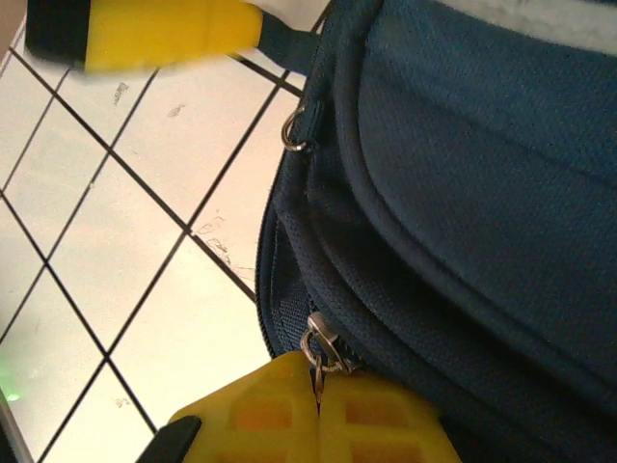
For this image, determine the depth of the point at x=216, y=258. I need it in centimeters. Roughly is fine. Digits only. 21
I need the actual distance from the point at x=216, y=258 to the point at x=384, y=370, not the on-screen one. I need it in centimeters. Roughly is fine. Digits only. 15
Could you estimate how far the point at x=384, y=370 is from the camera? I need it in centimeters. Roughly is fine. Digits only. 8
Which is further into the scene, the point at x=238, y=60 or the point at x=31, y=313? point at x=31, y=313
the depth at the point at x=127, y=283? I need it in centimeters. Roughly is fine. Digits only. 24
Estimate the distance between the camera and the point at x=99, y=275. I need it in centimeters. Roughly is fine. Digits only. 26
